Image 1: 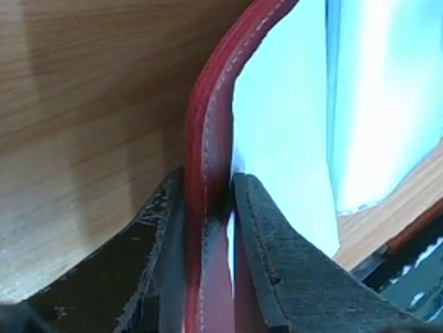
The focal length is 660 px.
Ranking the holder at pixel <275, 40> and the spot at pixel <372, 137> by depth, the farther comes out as the spot at pixel <372, 137>.
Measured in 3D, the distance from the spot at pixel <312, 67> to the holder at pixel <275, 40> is 3 cm.
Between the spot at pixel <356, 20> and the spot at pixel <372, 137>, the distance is 5 cm.
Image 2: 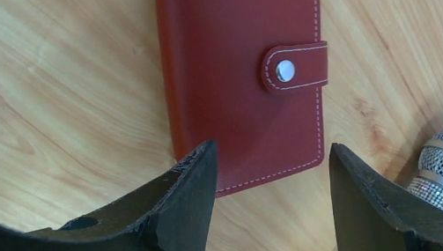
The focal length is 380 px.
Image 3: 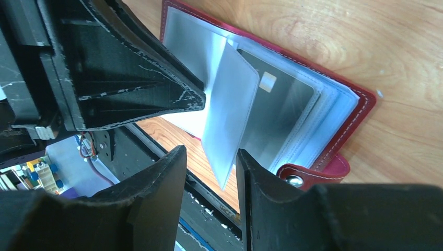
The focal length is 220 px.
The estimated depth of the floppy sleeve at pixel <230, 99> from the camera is 14 cm.
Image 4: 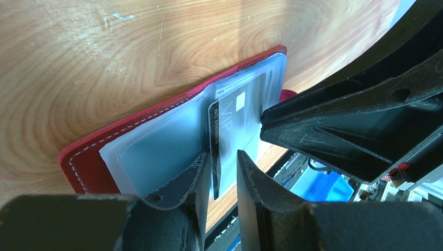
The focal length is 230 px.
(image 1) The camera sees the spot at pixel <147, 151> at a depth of 16 cm.
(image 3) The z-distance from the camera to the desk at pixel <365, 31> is 11 cm.
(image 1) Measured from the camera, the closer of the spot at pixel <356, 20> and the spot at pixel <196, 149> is the spot at pixel <196, 149>.
